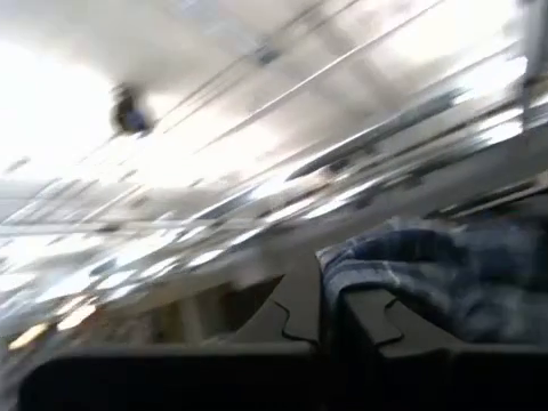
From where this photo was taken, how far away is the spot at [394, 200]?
Maybe 4686 mm.
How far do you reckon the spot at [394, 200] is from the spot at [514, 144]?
I get 1536 mm.
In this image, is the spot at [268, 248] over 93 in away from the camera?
yes
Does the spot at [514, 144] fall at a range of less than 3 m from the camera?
no
